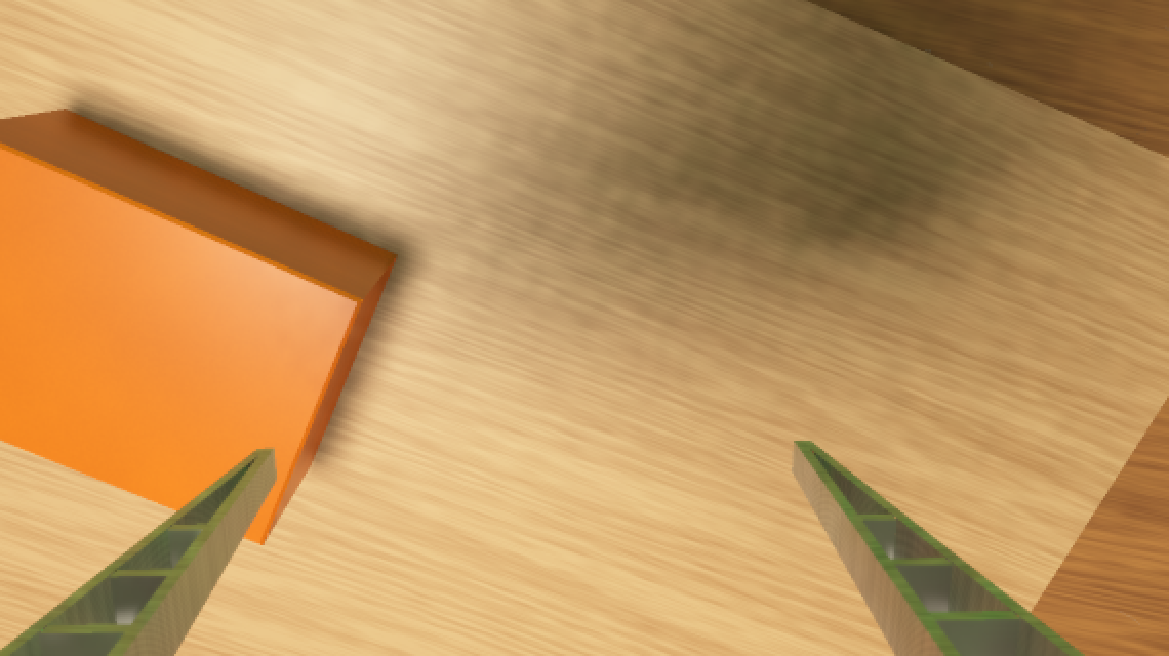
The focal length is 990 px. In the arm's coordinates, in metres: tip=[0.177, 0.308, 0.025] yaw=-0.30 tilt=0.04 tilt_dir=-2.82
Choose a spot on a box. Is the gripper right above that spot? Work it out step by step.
Box: pixel (132, 312)
Spot straight below the gripper: (548, 305)
Gap right in the picture ≈ -0.086 m
Gap up in the picture ≈ 0.011 m
Picture right, in the arm's axes = (cos(yaw), sin(yaw)) = (cos(-0.30), sin(-0.30)) = (0.955, -0.296)
Picture up, in the arm's axes = (-sin(yaw), cos(yaw)) = (0.296, 0.955)
Move = gap right × picture right + gap up × picture up = -0.086 × (0.955, -0.296) + 0.011 × (0.296, 0.955) = (-0.079, 0.036) m
Goal = tip + move = (0.177, 0.308) + (-0.079, 0.036) = (0.098, 0.344) m
Distance to move = √((-0.079)² + 0.036²) = 0.087 m
Lined up (within 0.02 m)? 0.087 ≥ 0.02, so no
